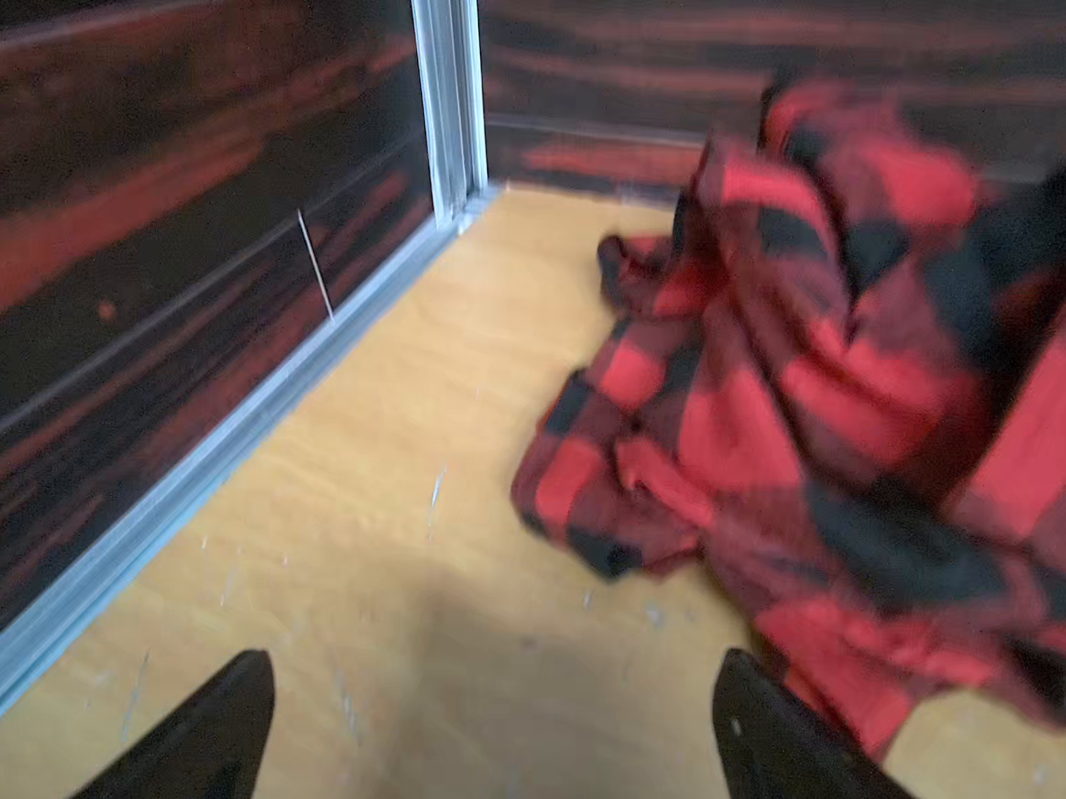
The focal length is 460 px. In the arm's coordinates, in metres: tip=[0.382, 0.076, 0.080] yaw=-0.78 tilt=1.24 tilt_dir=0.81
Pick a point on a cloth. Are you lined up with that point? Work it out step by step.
Cloth: pixel (837, 416)
Going straight down, the gripper lands at: (484, 752)
Gap right in the image ~ 0.115 m
Gap up in the image ~ 0.070 m
Image right, in the arm's axes = (cos(yaw), sin(yaw)) = (cos(-0.78), sin(-0.78)) = (0.711, -0.703)
Image up, in the arm's axes = (-sin(yaw), cos(yaw)) = (0.703, 0.711)
Move = gap right * image right + gap up * image up = 0.115 * (0.711, -0.703) + 0.070 * (0.703, 0.711) = (0.131, -0.031) m
Target = tip + move = (0.382, 0.076) + (0.131, -0.031) = (0.513, 0.045) m
Distance to move = sqrt(0.131**2 + (-0.031)**2) = 0.135 m
Lined up (within 0.02 m)? 0.135 >= 0.02, so no
